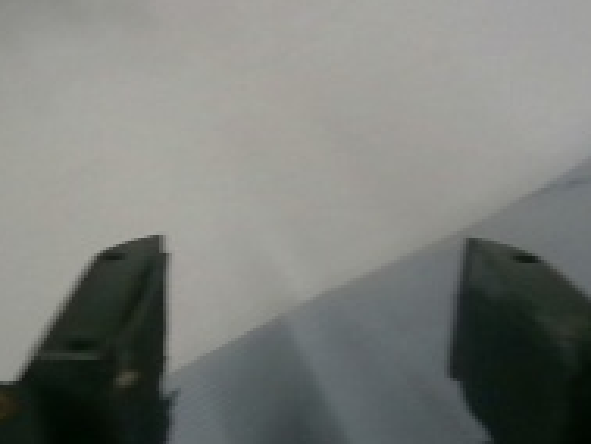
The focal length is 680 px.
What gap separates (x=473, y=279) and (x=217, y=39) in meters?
0.160

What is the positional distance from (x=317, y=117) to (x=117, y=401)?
0.150m

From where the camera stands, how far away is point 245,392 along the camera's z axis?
0.534 ft

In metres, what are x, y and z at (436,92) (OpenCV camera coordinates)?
(0.042, -0.039, 0.212)

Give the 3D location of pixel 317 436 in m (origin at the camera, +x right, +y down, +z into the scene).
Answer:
(0.005, 0.049, 0.153)

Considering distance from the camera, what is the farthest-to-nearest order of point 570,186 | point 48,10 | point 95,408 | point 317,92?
point 48,10
point 317,92
point 570,186
point 95,408

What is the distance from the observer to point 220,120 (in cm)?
21.2

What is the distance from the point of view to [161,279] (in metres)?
0.097

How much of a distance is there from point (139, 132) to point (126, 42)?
4.2 centimetres

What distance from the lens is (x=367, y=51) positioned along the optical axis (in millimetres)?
224

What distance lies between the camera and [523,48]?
0.719 feet

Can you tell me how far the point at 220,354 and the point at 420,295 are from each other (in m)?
0.052

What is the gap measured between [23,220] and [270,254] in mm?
76

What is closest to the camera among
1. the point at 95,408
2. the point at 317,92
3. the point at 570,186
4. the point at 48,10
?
the point at 95,408

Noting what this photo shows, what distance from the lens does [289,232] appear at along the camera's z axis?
0.188m

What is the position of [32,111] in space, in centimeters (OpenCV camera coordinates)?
(-8.7, -3.7, 22.1)

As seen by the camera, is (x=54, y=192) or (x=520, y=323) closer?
(x=520, y=323)

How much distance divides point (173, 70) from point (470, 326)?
0.515 ft

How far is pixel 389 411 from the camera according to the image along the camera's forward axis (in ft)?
0.501

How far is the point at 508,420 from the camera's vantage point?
85 mm

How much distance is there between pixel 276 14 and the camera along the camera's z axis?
0.237 meters

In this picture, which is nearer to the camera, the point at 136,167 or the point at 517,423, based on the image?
the point at 517,423

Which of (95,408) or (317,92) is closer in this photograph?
(95,408)
